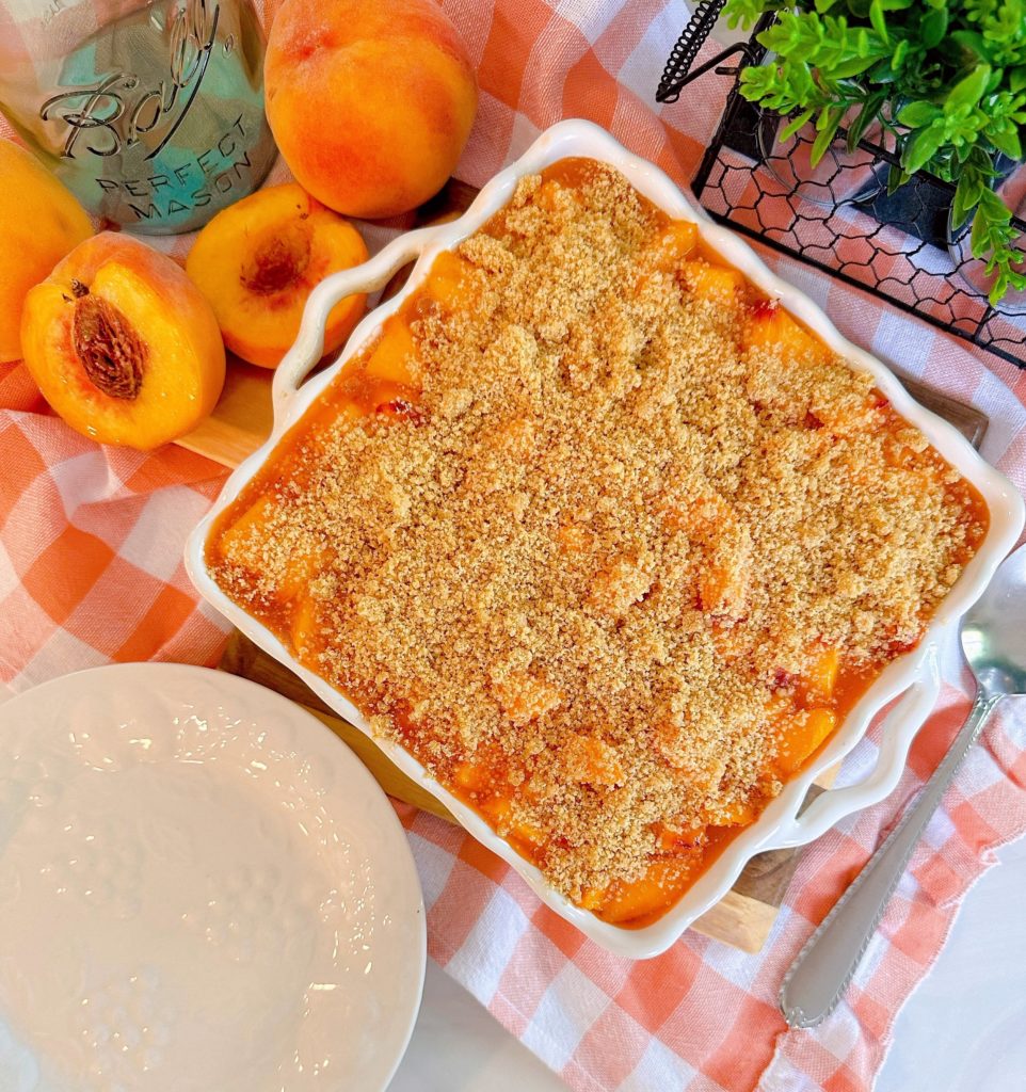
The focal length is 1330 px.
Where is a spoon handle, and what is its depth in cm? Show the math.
Pixel: (868, 895)
Edge pixels: (790, 1022), (993, 694)
Size in pixels = √((993 - 790)² + (1022 - 694)²) = 386 px
True size ≈ 14.3 cm
Distance = focal length × true size / size in pixels = 1330 × 14.3 / 386 = 49.3 cm
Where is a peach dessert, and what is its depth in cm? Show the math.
Pixel: (599, 536)
Edge pixels: (343, 367), (851, 706)
Size in pixels = √((851 - 343)² + (706 - 367)²) = 611 px
True size ≈ 19.7 cm
Distance = focal length × true size / size in pixels = 1330 × 19.7 / 611 = 42.9 cm
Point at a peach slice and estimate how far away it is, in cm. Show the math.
Pixel: (123, 343)
Edge pixels: (63, 260), (186, 430)
Size in pixels = √((186 - 63)² + (430 - 260)²) = 210 px
True size ≈ 6.9 cm
Distance = focal length × true size / size in pixels = 1330 × 6.9 / 210 = 43.7 cm
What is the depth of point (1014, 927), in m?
0.516
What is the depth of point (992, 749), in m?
0.504
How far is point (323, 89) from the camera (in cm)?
43.8
